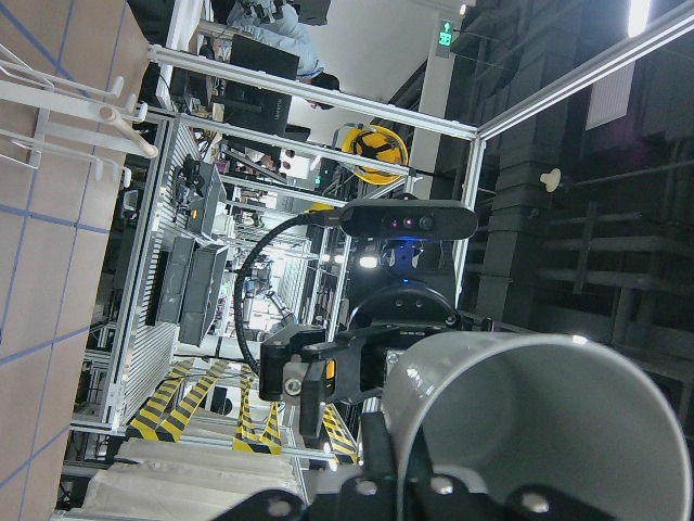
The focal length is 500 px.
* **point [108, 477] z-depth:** 242.1 centimeters.
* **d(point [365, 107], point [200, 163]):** 114.3 centimeters.
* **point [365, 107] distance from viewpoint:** 134.0 centimeters.
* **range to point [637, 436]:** 14.8 centimeters.
